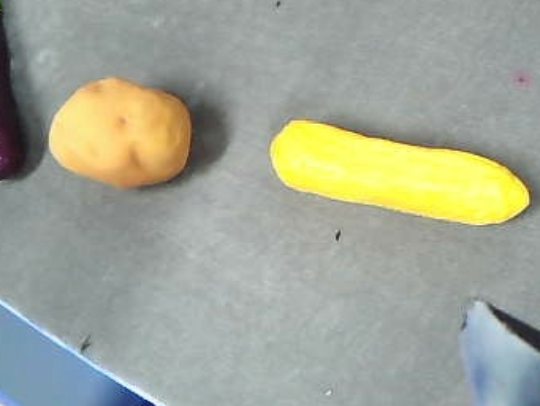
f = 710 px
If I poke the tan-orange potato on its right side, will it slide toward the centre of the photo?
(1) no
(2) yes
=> (1)
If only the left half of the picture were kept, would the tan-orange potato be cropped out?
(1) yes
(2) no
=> (2)
